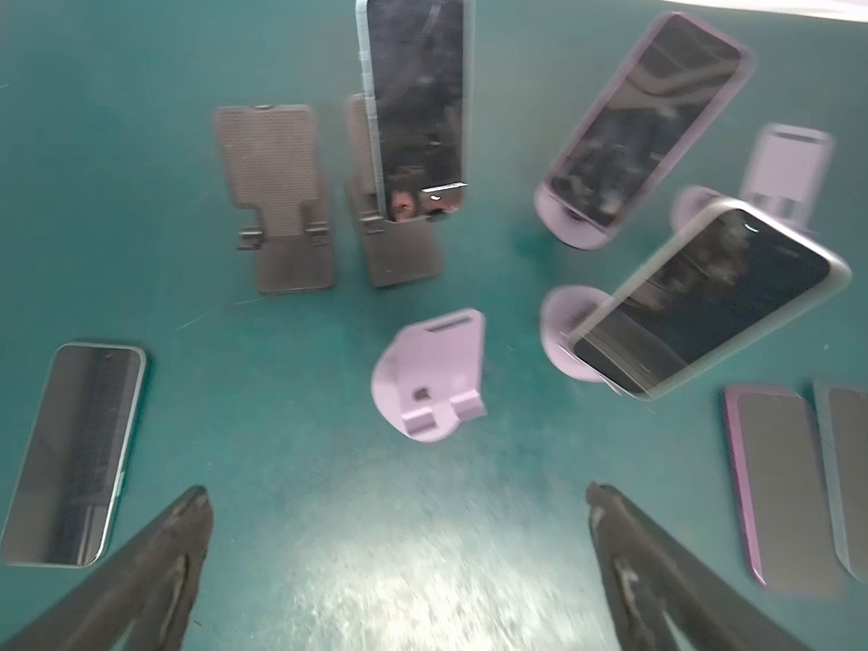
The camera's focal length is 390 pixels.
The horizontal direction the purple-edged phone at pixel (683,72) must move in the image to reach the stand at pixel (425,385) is left.
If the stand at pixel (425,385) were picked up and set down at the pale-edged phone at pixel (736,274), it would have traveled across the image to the right.
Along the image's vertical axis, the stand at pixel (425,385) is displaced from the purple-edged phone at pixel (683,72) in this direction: down.
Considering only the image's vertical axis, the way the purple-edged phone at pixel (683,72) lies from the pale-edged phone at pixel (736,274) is up.
